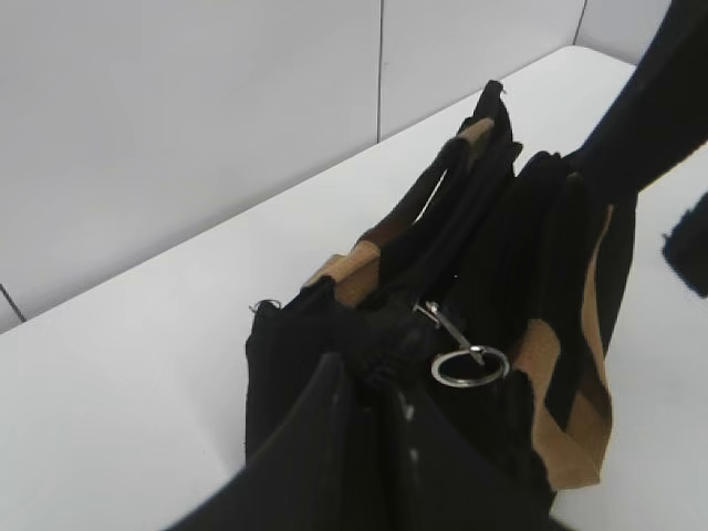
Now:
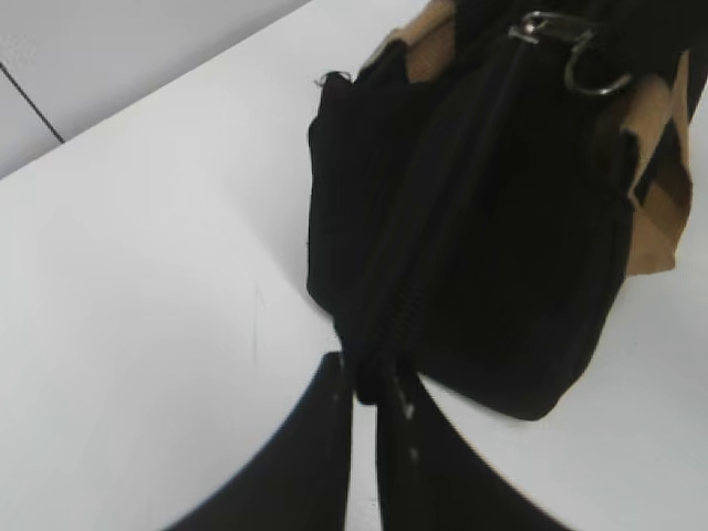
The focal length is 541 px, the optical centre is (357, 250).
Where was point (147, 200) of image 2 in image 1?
[95, 388]
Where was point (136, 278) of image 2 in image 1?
[69, 474]
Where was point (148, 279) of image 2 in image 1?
[82, 476]
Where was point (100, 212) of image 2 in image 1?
[44, 400]
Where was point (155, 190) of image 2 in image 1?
[104, 378]
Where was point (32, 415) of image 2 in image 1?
out of view
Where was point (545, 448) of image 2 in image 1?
out of view
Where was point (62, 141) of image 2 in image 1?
[23, 319]
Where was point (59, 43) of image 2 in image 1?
[34, 236]
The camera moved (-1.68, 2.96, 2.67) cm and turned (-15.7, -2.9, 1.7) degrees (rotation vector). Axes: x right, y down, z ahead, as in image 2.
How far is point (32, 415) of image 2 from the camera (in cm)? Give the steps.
Match in image 1: out of view, so can't triangulate
Depth by eye ≈ 32.4 cm
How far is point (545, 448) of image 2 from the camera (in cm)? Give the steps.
Match in image 1: out of view, so can't triangulate
Depth by eye ≈ 28.8 cm
